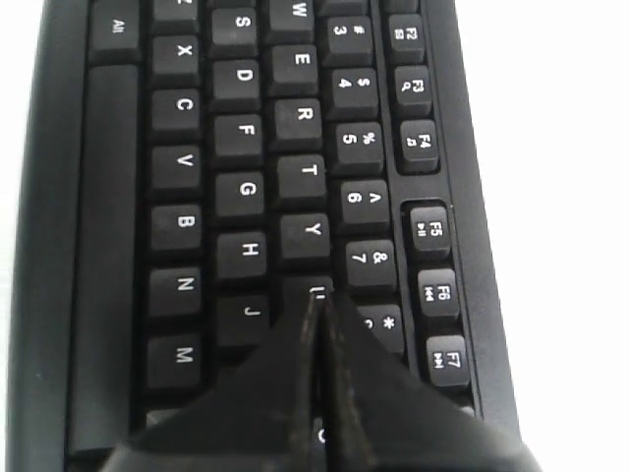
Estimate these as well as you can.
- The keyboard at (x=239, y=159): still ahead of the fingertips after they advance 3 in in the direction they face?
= no
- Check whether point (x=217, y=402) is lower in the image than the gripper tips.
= yes
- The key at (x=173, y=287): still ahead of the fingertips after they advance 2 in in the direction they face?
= no
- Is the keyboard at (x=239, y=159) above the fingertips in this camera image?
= yes
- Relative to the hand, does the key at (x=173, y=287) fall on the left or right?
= left
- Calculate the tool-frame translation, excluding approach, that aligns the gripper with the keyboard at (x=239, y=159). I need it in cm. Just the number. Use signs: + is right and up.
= (-2.4, 3.7)
